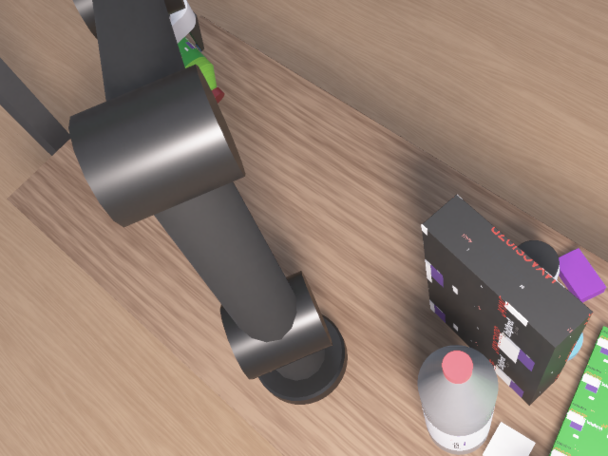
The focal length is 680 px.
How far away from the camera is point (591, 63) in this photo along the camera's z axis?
1902 mm

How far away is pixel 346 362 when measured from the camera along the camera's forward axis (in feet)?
3.305

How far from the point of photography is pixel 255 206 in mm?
1174

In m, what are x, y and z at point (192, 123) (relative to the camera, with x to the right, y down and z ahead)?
(-0.089, -0.084, 0.545)

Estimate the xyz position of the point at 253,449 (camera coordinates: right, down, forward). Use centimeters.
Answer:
(-12.0, 52.7, 162.2)

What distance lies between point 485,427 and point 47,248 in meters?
1.534

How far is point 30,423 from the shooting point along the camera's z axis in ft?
5.800

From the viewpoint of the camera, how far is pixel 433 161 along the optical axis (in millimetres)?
1142

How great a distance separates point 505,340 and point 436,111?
1.222m

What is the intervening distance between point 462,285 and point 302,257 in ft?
1.184

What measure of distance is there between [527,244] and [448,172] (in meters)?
0.246

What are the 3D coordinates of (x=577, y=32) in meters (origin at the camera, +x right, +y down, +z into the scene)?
(0.797, -0.570, 1.957)

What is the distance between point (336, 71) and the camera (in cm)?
207.0

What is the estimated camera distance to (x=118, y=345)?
1814 millimetres

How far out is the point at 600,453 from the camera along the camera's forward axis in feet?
2.867

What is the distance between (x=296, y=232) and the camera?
44.71 inches

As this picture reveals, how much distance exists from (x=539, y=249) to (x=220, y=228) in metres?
0.479
